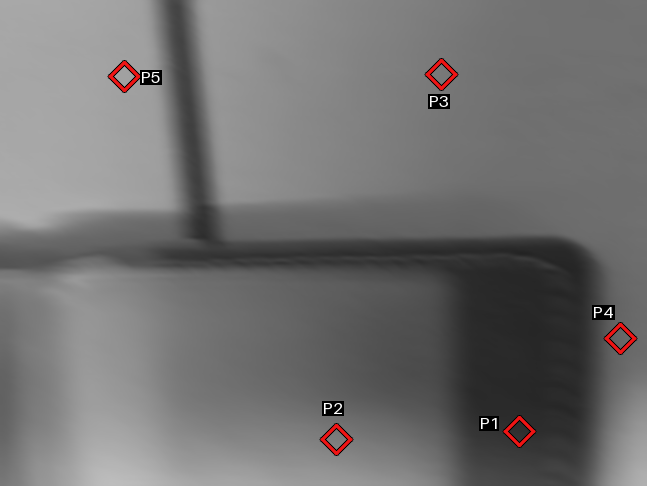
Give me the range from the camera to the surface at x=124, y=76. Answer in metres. The camera is 0.144 m from the surface at x=124, y=76.
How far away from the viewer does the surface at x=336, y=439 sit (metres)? Roughly 0.136 m.
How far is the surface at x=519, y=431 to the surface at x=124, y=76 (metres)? ~0.074 m
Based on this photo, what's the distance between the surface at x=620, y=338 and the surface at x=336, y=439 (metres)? Looks like 0.040 m.
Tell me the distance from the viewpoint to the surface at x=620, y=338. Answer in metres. 0.134 m, roughly.
